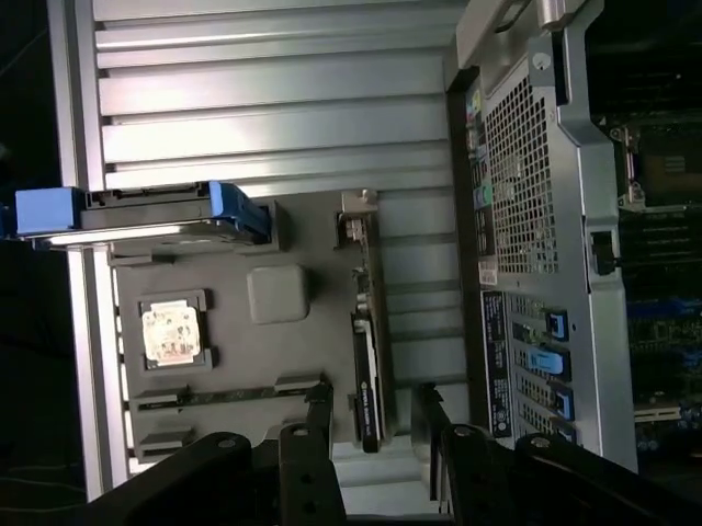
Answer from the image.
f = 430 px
farther one between the spot at pixel x=488, y=112 and the spot at pixel x=49, y=180	The spot at pixel x=49, y=180.
farther one between the spot at pixel x=23, y=39 and the spot at pixel x=167, y=346	The spot at pixel x=23, y=39.
farther one between the spot at pixel x=147, y=272 and the spot at pixel x=613, y=279	The spot at pixel x=147, y=272.
real distance the spot at pixel x=488, y=112 to the spot at pixel x=147, y=272	28.9 cm.
3D distance between the spot at pixel x=613, y=279 and the spot at pixel x=42, y=21	156.6 cm.
